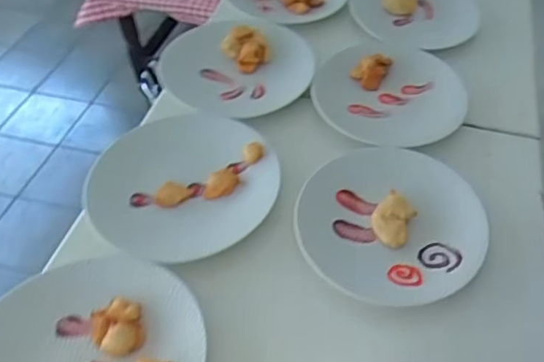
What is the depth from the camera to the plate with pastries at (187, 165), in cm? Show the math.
Edges: (83, 187), (280, 187)
Actual span across the line of sight ≈ 21.7 cm
Span in the image = 280 - 83 = 197 px
Focal length ≈ 550 px
Distance from the camera = focal length × actual span / span in the image = 550 × 21.7 / 197 = 60.6 cm
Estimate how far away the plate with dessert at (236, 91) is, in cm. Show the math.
Edges: (157, 67), (315, 67)
Actual span across the line of sight ≈ 21.4 cm
Span in the image = 315 - 157 = 158 px
Distance from the camera = focal length × actual span / span in the image = 550 × 21.4 / 158 = 74.5 cm
